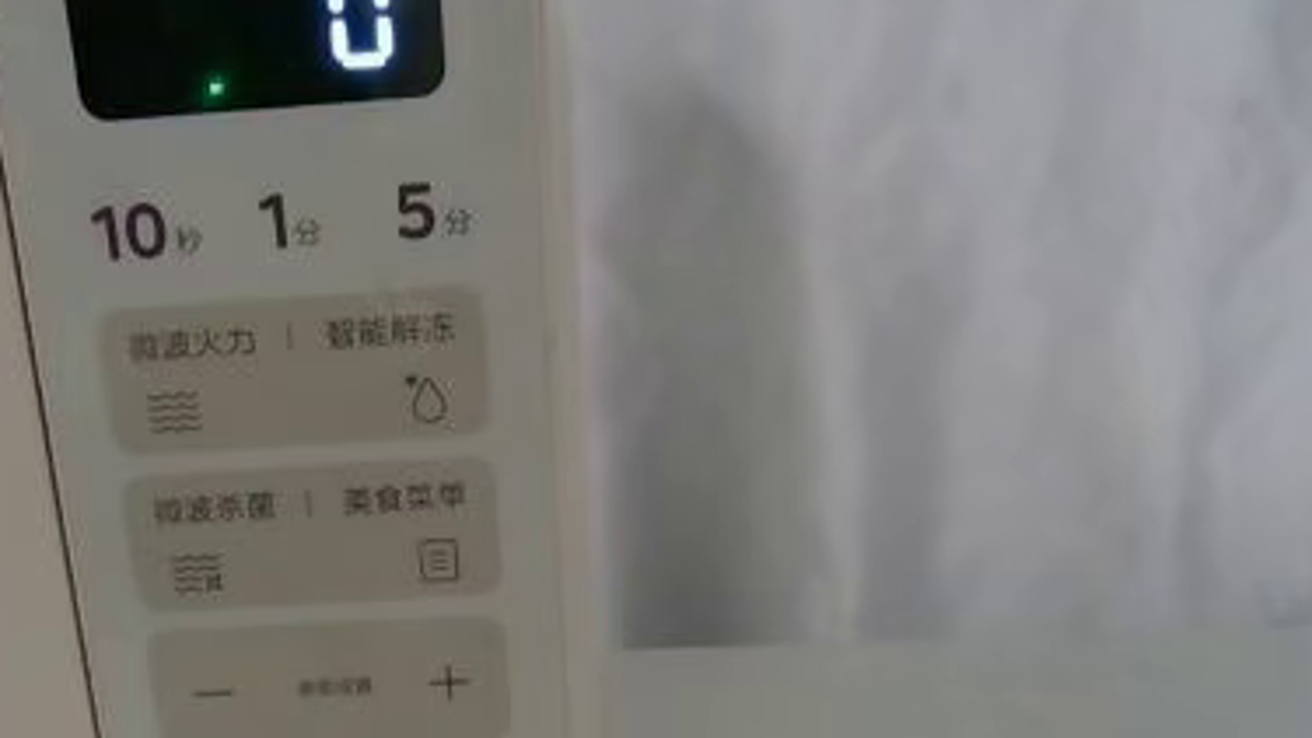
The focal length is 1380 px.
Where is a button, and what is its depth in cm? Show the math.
Location: (428, 676)
Edges: (156, 693), (505, 679)
Size in pixels = √((505 - 156)² + (693 - 679)²) = 349 px
Actual size ≈ 5.8 cm
Depth = focal length × actual size / size in pixels = 1380 × 5.8 / 349 = 22.9 cm
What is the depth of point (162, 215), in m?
0.20
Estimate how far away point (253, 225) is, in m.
0.20
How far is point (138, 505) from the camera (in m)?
0.22
